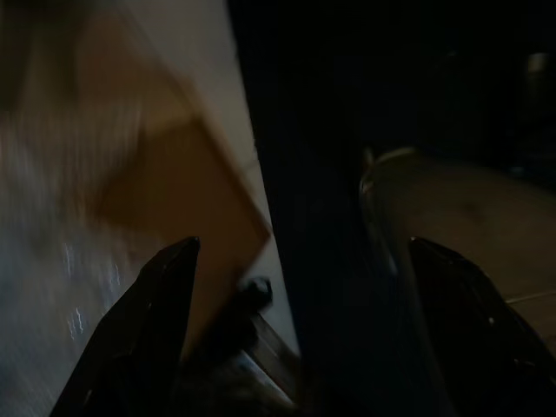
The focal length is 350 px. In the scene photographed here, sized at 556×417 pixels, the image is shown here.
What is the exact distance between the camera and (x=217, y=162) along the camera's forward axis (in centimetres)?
53.7

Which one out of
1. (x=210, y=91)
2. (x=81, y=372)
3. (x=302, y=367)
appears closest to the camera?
(x=81, y=372)

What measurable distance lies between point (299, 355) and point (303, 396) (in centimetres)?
9.0

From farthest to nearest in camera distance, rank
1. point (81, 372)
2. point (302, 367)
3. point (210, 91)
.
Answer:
point (302, 367) → point (210, 91) → point (81, 372)

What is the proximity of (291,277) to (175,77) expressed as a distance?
0.447 m

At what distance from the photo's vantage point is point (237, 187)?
560 mm

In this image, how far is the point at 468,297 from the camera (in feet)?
0.263

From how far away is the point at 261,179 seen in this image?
0.625 m

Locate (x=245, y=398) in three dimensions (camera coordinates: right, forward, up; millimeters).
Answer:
(-76, 808, -437)

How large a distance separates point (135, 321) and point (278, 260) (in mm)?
660

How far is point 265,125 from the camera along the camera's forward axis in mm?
590

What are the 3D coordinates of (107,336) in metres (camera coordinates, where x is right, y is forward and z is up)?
(-0.035, 0.070, -0.026)

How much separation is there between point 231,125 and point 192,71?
0.107 meters

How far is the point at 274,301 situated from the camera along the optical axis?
0.763 meters

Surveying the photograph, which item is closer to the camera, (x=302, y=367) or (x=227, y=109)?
(x=227, y=109)

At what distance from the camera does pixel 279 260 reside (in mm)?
730

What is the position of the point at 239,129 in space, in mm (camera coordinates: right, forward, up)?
(-66, 599, 138)

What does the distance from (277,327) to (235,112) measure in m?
0.479

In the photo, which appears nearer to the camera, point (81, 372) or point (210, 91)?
point (81, 372)

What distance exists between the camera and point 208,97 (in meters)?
0.583

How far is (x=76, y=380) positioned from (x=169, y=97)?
1.950 ft

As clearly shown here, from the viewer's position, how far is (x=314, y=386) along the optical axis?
805 millimetres
